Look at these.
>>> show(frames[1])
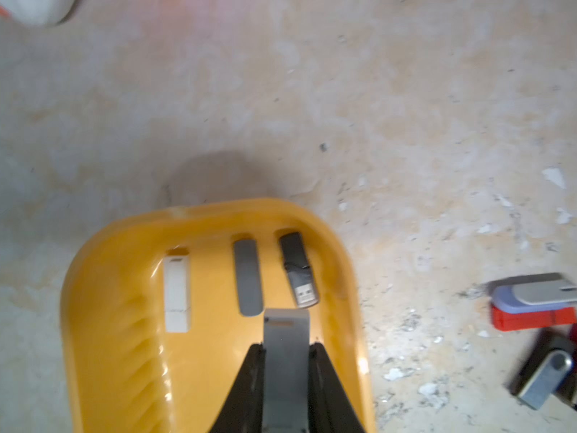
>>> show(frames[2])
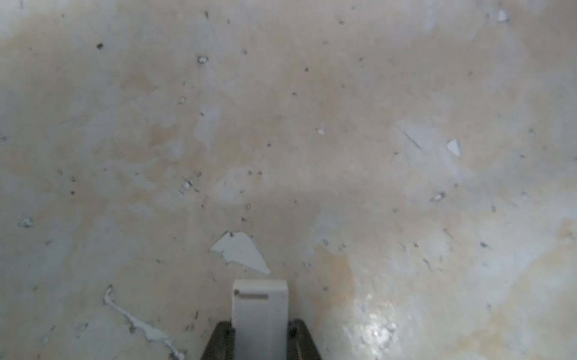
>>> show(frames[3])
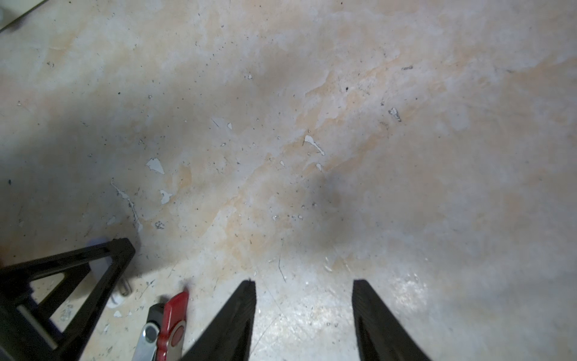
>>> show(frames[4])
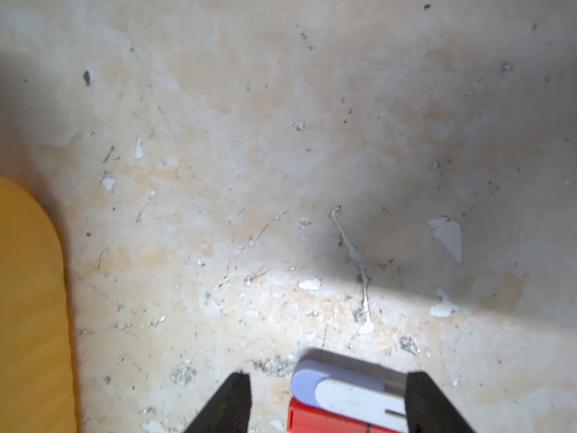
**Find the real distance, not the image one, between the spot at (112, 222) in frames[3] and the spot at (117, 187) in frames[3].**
Somewhere around 3.1 cm.

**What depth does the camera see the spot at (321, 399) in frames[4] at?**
Maybe 13.7 cm.

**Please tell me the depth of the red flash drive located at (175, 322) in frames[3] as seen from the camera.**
About 15.4 cm from the camera.

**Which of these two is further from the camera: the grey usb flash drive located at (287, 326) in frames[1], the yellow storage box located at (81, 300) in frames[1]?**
The yellow storage box.

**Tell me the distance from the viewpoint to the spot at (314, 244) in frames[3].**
It's 15.1 cm away.

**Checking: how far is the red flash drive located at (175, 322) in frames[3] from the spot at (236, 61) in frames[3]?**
About 20.3 cm apart.

